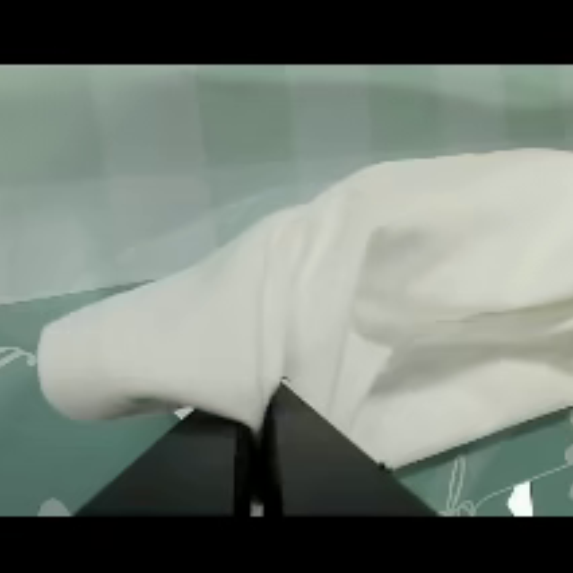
What is the true 3D distance from the spot at pixel (170,238) to the spot at pixel (200,254)?
(A) 13 mm
(B) 26 mm
(C) 51 mm

(A) 13 mm

What is the true 3D distance from the spot at pixel (523,146) to the spot at pixel (127,157)?
(A) 193 mm
(B) 70 mm
(C) 320 mm
(D) 117 mm

(A) 193 mm

What is the true 3D distance from the spot at pixel (84,154) to the spot at pixel (504,146)?
(A) 196 mm
(B) 359 mm

(A) 196 mm

What is the distance between the camera and the spot at pixel (39,221)?
(A) 115 mm
(B) 61 mm
(C) 218 mm
(D) 32 mm

(C) 218 mm

Report the depth value at the spot at pixel (200,254).
(A) 134 mm
(B) 245 mm
(C) 40 mm
(D) 74 mm

(B) 245 mm

the depth at the spot at pixel (127,157)?
(A) 231 mm
(B) 124 mm

(A) 231 mm

Estimate the distance from the camera to the spot at pixel (523,146).
(A) 666 mm
(B) 318 mm
(C) 460 mm
(D) 963 mm

(B) 318 mm

Quick one: depth of the spot at pixel (170,238)?
(A) 239 mm
(B) 388 mm

(A) 239 mm

